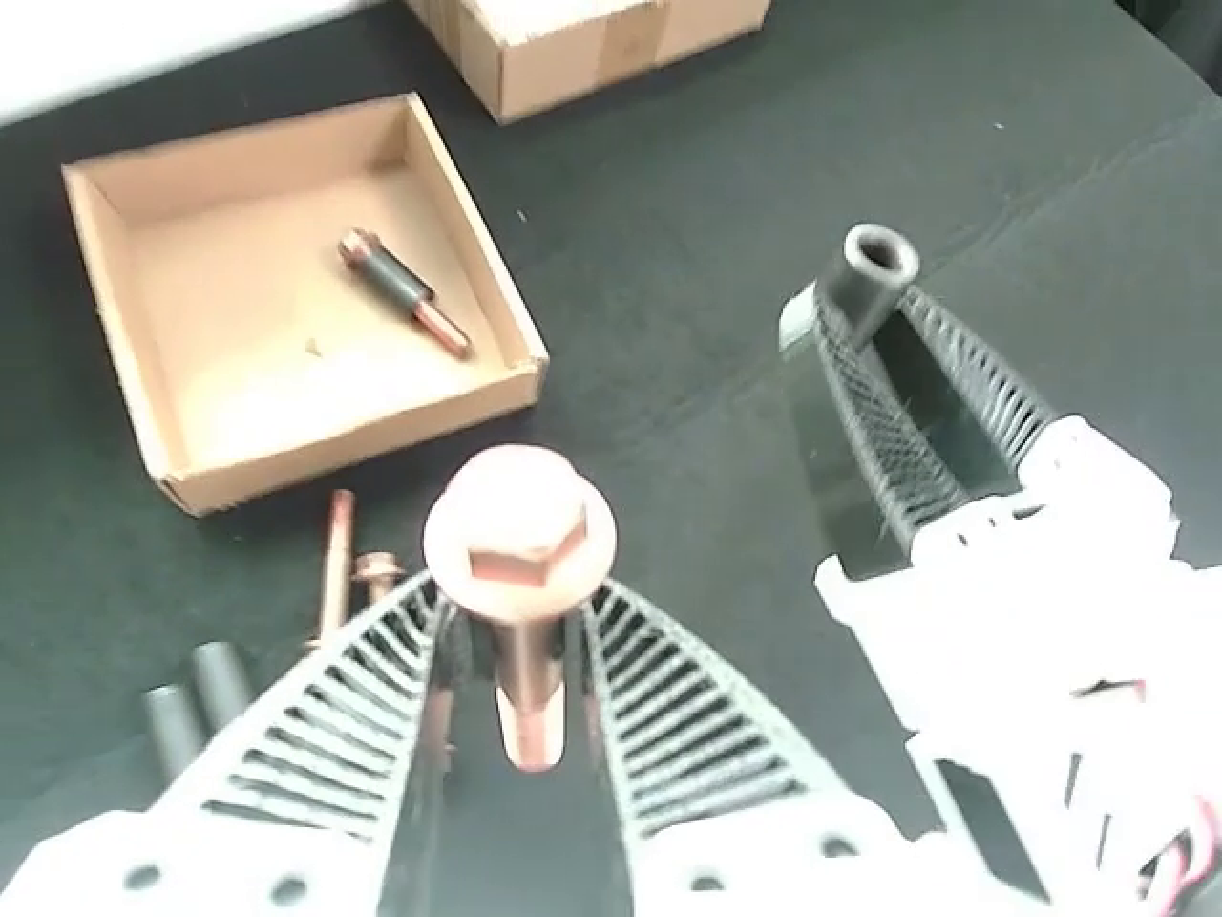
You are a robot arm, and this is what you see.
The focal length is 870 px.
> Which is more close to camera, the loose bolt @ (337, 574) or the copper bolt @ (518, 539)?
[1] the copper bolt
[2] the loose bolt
[1]
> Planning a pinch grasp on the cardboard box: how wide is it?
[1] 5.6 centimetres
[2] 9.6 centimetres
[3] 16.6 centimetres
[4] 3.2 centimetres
[3]
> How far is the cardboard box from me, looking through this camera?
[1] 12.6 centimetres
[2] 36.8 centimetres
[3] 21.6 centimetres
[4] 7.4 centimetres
[2]
